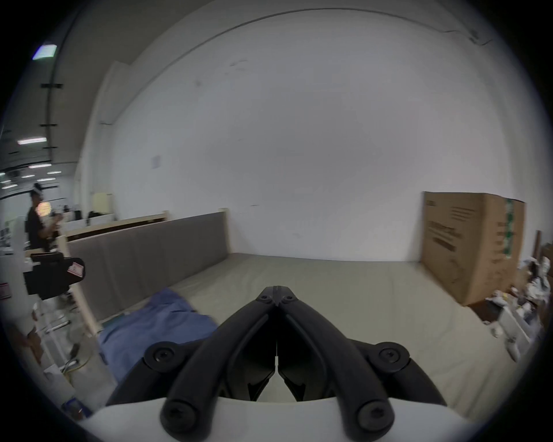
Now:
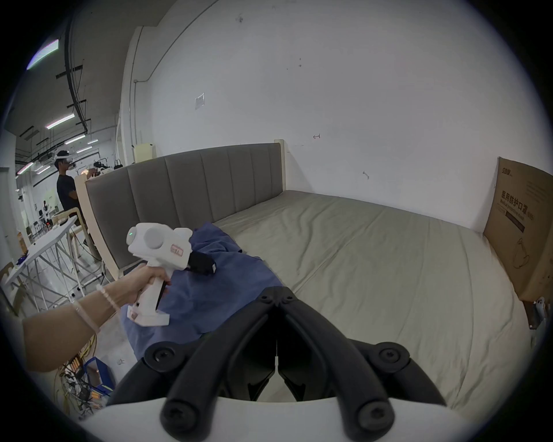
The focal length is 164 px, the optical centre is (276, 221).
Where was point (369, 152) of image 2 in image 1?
[300, 216]
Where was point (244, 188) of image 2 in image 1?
[194, 254]
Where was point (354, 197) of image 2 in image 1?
[291, 255]
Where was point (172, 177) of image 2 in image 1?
[135, 248]
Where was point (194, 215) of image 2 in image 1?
[154, 281]
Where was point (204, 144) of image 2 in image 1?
[159, 205]
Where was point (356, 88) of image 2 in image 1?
[288, 160]
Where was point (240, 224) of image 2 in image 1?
[193, 287]
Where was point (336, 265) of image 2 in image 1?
hidden
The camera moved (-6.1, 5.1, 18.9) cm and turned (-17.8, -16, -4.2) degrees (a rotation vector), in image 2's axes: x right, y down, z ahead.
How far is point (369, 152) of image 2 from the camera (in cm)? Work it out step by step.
Match in image 1: (300, 216)
Lens distortion: too large to triangulate
Estimated depth ≈ 80.3 cm
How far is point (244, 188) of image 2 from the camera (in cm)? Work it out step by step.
Match in image 1: (194, 254)
Lens distortion: too large to triangulate
Estimated depth ≈ 87.8 cm
